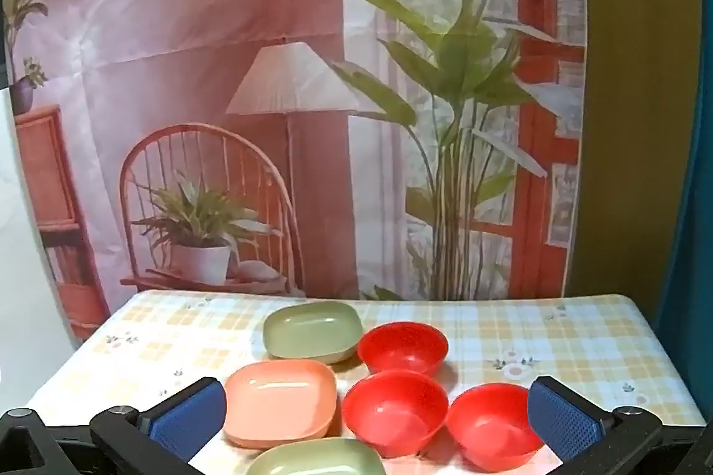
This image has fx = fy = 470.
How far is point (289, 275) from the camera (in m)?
0.938
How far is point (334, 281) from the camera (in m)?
0.928
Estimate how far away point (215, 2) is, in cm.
69.7
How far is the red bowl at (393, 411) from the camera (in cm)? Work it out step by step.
Actual size ≈ 10.8 cm
Opposite edges: (360, 380), (431, 437)
Size in the image = √((431 − 360)² + (437 − 380)²) = 91 px
Distance from the camera = focal length × actual size / size in the image = 470 × 10.8 / 91 = 55.8 cm
